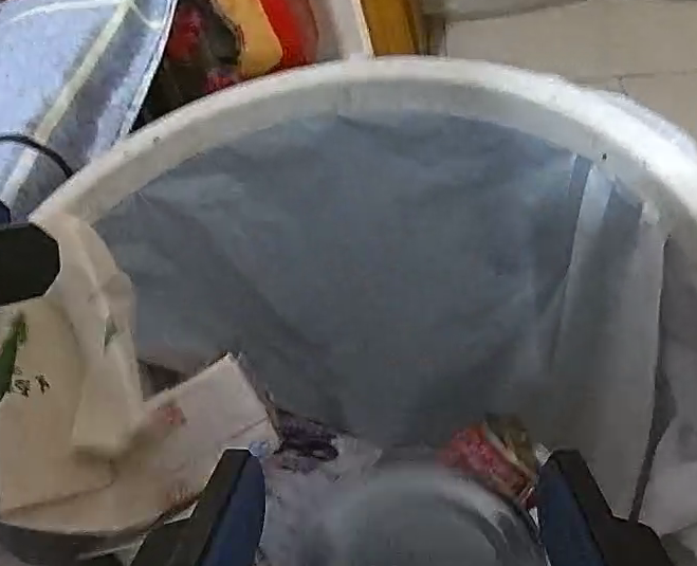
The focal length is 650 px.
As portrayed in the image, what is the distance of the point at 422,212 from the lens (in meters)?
0.24

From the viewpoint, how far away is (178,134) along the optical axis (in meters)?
0.23

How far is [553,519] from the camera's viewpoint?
0.343 feet

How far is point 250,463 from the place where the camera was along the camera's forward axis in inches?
4.51

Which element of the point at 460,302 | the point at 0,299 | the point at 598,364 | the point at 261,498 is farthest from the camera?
the point at 460,302

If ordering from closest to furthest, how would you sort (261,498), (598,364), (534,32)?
(261,498), (598,364), (534,32)

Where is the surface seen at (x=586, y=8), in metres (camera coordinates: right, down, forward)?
(0.496, -0.589, 1.233)

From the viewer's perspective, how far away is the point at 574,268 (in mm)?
203

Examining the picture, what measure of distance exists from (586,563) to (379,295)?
184mm

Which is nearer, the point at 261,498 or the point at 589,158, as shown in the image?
the point at 261,498

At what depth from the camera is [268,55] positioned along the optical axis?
0.91m

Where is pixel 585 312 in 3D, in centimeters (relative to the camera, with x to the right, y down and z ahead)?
(7.7, 0.9, 20.2)

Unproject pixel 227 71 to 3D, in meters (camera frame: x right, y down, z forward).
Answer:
(-0.123, -0.212, 0.624)

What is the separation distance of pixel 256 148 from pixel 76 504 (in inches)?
5.50

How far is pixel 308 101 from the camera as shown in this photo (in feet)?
0.75

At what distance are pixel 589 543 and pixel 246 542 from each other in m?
0.06

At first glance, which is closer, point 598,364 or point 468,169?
point 598,364

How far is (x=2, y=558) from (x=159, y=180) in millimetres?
143

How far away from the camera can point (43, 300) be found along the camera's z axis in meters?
0.19

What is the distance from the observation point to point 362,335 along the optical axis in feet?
0.90

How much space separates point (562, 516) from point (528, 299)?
0.13 metres

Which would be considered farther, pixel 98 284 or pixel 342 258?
pixel 342 258

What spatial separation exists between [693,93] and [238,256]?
1.02 m
